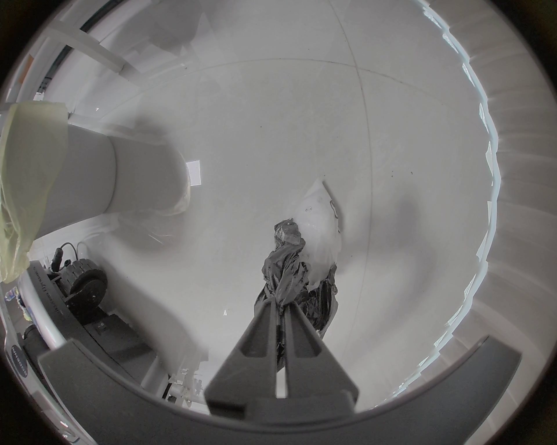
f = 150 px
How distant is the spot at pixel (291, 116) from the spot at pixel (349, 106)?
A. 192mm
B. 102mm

B

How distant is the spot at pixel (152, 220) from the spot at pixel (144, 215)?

20mm

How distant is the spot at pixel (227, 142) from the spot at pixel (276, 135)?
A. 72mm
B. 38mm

A

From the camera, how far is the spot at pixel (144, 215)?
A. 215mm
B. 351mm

A

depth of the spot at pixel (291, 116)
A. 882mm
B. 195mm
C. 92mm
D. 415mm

B

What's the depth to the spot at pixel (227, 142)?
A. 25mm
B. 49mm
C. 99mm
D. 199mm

D

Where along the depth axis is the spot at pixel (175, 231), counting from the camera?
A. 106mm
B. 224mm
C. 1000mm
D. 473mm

B

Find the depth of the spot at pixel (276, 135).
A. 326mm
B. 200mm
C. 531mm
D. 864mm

B

